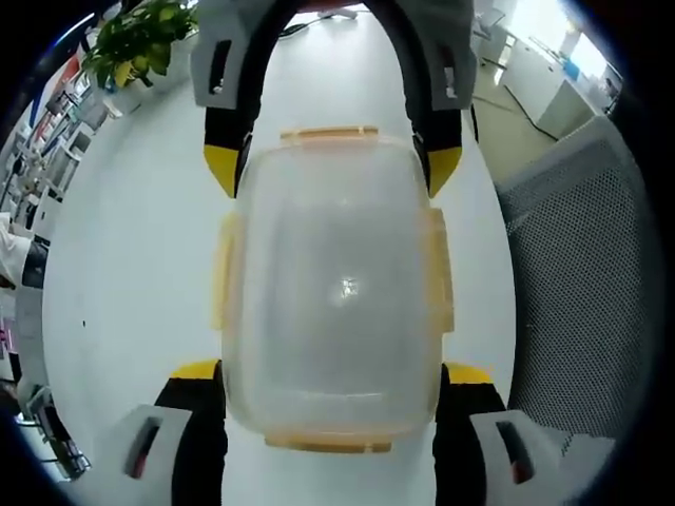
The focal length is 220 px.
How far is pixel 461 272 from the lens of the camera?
0.557 feet

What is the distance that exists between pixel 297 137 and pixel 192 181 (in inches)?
6.72

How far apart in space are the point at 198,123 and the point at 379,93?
269 mm

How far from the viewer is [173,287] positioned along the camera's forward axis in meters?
0.184

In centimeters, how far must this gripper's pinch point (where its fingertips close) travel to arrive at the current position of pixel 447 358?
10.3

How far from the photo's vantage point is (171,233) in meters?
0.200

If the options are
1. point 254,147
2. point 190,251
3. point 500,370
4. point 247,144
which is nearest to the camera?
point 247,144

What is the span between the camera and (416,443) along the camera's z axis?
0.134m

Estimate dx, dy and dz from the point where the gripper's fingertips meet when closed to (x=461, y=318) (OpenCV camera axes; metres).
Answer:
(0.107, -0.002, 0.036)

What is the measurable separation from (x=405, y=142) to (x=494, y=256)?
0.147 m

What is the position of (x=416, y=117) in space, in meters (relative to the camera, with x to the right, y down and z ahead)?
(0.040, -0.071, 0.089)

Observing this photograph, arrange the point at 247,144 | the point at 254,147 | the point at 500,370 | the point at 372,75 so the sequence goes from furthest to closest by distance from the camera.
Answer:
the point at 372,75 → the point at 254,147 → the point at 500,370 → the point at 247,144

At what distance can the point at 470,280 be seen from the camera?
0.549ft

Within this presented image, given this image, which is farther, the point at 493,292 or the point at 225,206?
the point at 225,206

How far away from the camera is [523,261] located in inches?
6.89

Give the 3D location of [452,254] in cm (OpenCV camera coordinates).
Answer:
(10.2, -0.5, 17.4)

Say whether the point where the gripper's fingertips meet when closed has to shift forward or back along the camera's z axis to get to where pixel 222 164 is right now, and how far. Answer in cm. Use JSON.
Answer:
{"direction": "back", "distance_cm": 2.2}

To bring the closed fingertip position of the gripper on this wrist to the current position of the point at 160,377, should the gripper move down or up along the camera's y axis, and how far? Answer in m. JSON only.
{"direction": "down", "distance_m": 0.076}

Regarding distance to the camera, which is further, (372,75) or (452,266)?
(372,75)

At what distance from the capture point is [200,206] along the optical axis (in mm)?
204

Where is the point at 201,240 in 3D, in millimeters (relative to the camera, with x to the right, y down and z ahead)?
(-132, -20, 194)

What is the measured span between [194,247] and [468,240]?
0.262 metres

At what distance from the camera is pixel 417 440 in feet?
0.444

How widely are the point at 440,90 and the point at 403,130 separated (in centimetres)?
16.4

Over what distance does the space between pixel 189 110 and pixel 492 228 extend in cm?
48.5

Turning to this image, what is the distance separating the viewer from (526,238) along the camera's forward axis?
0.172m
